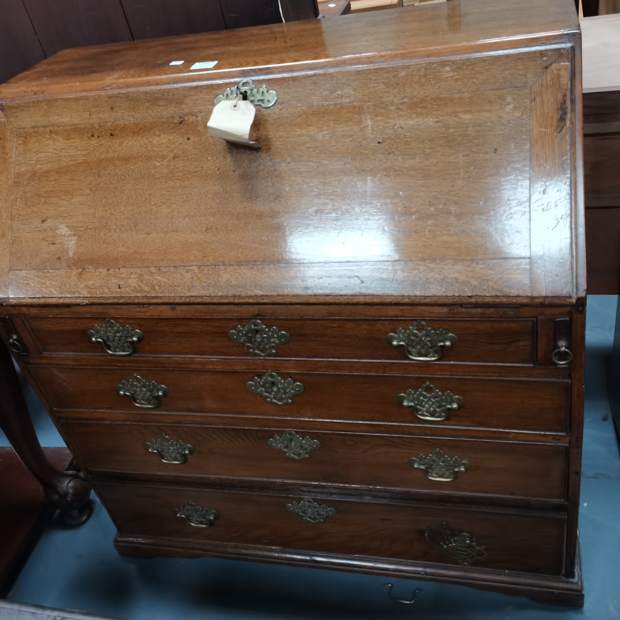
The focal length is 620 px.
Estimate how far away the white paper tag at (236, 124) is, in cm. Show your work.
Edge pixels: (207, 123), (252, 123)
Real span ≈ 8.2 cm
Span in pixels = 252 - 207 = 45 px
Distance from the camera = focal length × real span / span in pixels = 620 × 8.2 / 45 = 113.0 cm
